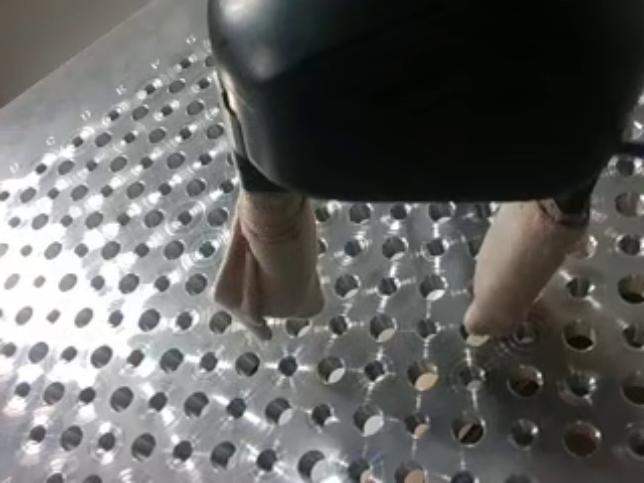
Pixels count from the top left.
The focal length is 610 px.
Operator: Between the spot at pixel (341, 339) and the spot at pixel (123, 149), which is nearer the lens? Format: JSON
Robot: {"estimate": "spot at pixel (341, 339)"}
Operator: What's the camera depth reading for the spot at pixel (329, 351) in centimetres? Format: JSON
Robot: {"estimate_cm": 18.5}
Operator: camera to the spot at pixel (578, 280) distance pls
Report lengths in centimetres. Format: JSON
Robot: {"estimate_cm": 17.0}
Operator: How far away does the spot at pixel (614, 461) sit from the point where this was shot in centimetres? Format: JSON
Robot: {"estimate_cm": 14.2}
